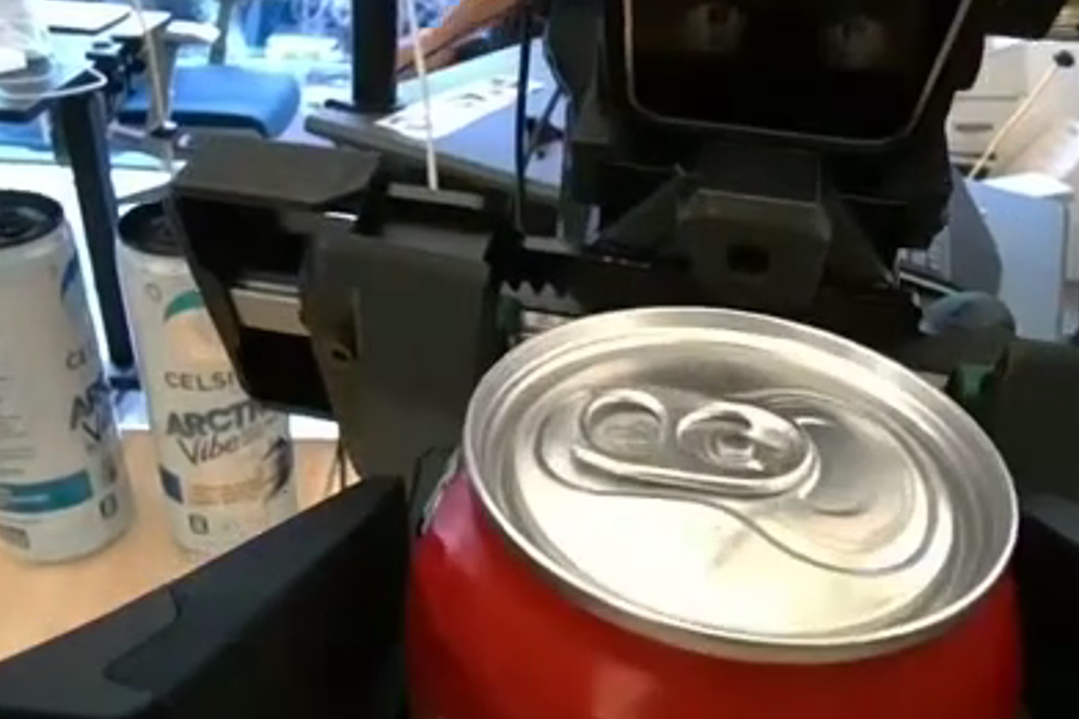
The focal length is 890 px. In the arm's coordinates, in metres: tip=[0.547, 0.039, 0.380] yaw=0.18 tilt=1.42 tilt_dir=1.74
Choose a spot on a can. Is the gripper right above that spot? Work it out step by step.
Can: pixel (717, 623)
Spot straight below the gripper: (682, 512)
Error right in the image ≈ -0.002 m
Error up in the image ≈ -0.035 m
Image right, in the arm's axes = (cos(yaw), sin(yaw)) = (cos(0.18), sin(0.18)) = (0.984, 0.179)
Image up, in the arm's axes = (-sin(yaw), cos(yaw)) = (-0.179, 0.984)
Move = error right × image right + error up × image up = -0.002 × (0.984, 0.179) + (-0.035) × (-0.179, 0.984) = (0.004, -0.035) m
Target = tip + move = (0.547, 0.039) + (0.004, -0.035) = (0.551, 0.004) m
Length of the move = √(0.004² + (-0.035)²) = 0.035 m
Lined up (within 0.02 m)? 0.035 ≥ 0.02, so no
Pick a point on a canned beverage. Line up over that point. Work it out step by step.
Canned beverage: pixel (221, 433)
Spot straight below the gripper: (682, 512)
Error right in the image ≈ -0.152 m
Error up in the image ≈ 0.216 m
Image right, in the arm's axes = (cos(yaw), sin(yaw)) = (cos(0.18), sin(0.18)) = (0.984, 0.179)
Image up, in the arm's axes = (-sin(yaw), cos(yaw)) = (-0.179, 0.984)
Move = error right × image right + error up × image up = -0.152 × (0.984, 0.179) + 0.216 × (-0.179, 0.984) = (-0.188, 0.185) m
Target = tip + move = (0.547, 0.039) + (-0.188, 0.185) = (0.359, 0.224) m
Length of the move = √((-0.188)² + 0.185²) = 0.264 m
Already lined up (within 0.02 m)? 0.264 ≥ 0.02, so no
